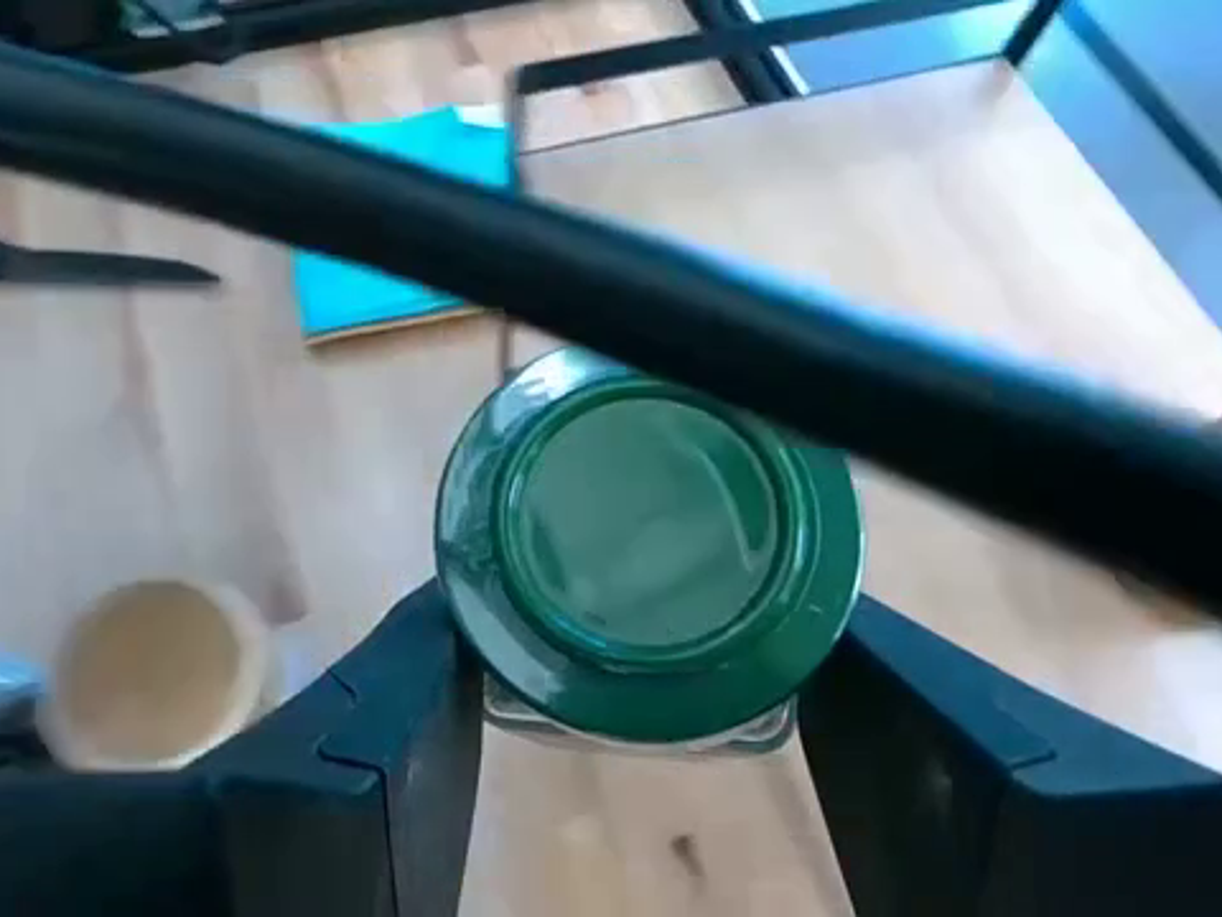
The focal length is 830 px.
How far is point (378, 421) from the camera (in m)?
0.391
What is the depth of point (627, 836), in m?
0.324
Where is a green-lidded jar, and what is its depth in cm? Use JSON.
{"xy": [650, 523], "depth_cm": 8.1}
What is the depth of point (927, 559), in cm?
33.0
